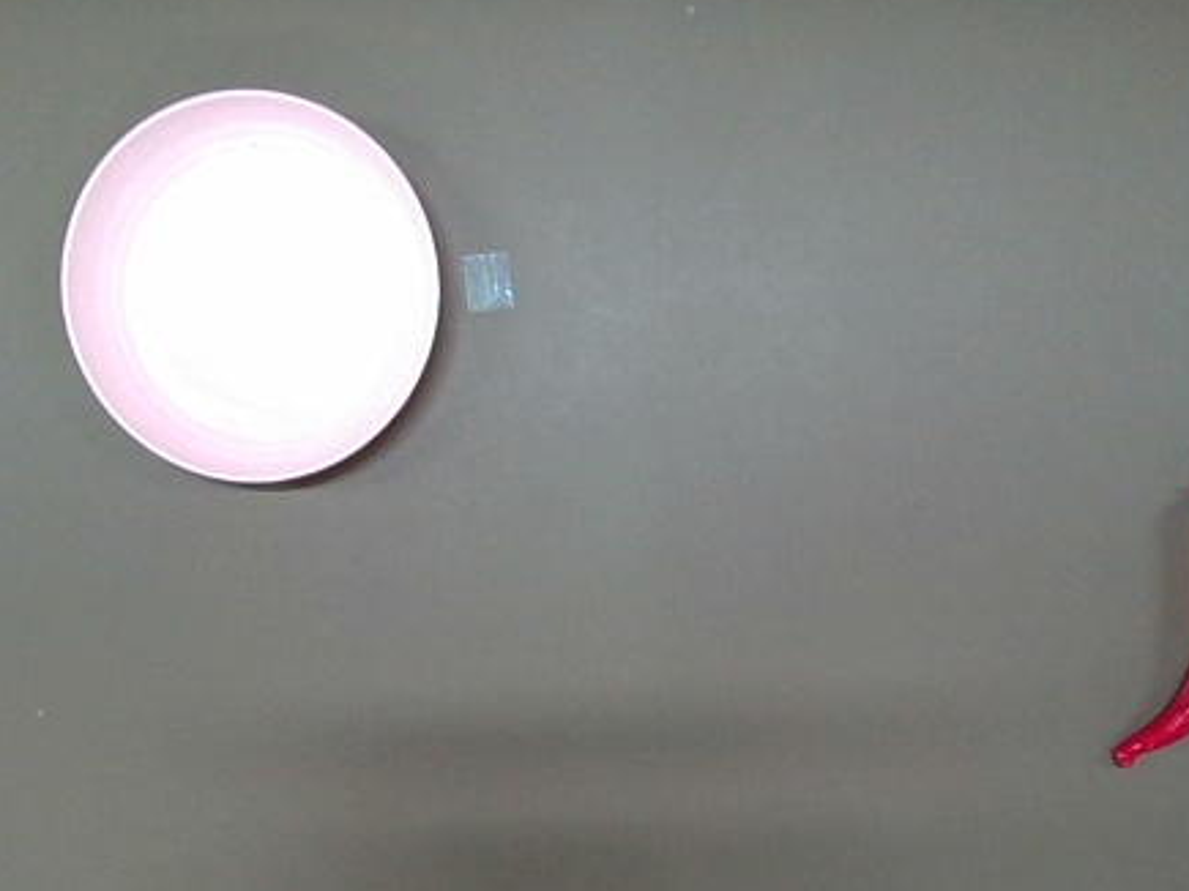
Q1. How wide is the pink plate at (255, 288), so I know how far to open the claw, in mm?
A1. 198mm

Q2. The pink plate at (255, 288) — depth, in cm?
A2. 56.1cm

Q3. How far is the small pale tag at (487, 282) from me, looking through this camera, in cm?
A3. 56.3cm

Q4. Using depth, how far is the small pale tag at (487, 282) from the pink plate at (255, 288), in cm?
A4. 12.3cm

